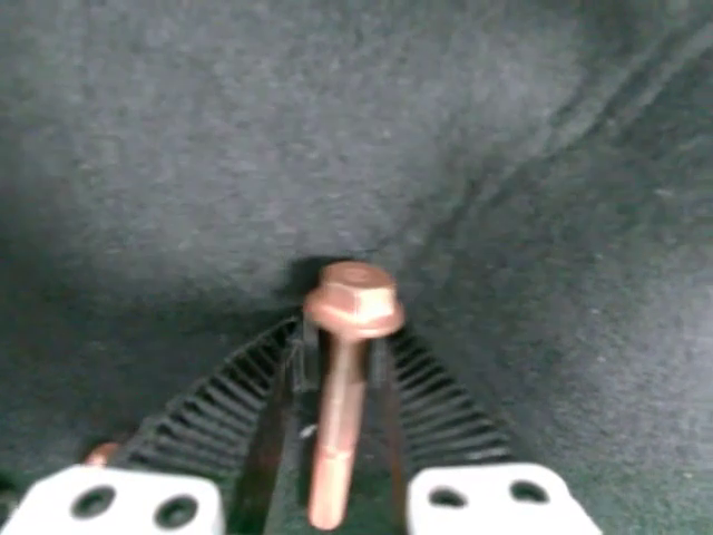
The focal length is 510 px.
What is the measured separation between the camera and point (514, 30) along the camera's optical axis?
0.294 feet

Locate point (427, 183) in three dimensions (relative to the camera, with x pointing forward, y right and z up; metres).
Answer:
(0.101, 0.016, 0.015)

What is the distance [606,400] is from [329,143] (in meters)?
0.088

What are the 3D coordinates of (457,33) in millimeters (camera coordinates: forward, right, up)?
(90, 20, 40)

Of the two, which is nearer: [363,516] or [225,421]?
[225,421]

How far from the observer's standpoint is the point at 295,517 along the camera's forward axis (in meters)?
0.141

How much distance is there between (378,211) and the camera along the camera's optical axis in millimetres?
103

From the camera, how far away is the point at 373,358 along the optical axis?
104 mm

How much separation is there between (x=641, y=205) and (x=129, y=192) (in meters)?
0.102

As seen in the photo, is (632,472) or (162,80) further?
(632,472)

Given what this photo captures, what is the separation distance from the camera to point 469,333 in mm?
114

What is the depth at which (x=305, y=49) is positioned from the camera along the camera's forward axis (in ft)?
0.300

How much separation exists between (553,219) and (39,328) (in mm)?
113

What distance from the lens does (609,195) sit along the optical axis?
101mm

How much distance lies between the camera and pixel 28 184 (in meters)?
0.099

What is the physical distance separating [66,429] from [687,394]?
0.148 meters
